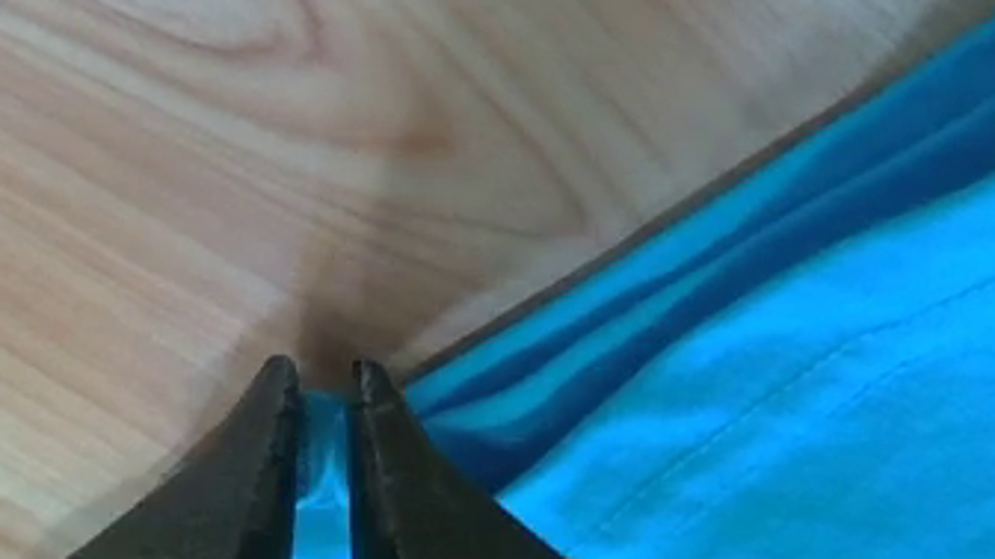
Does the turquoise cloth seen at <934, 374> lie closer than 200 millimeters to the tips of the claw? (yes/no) Yes.
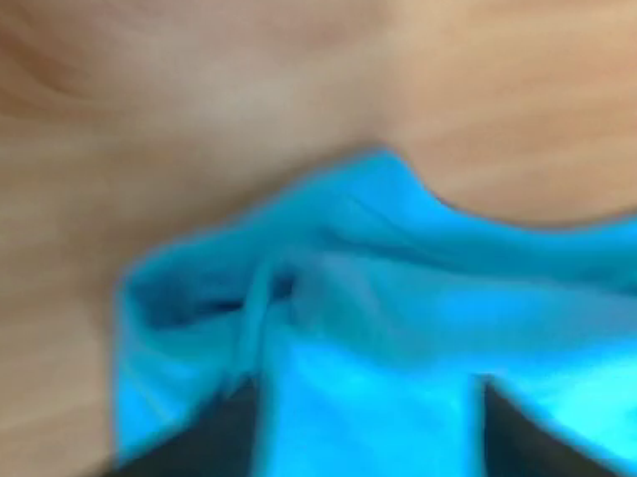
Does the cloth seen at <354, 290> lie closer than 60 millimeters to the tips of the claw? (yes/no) Yes.
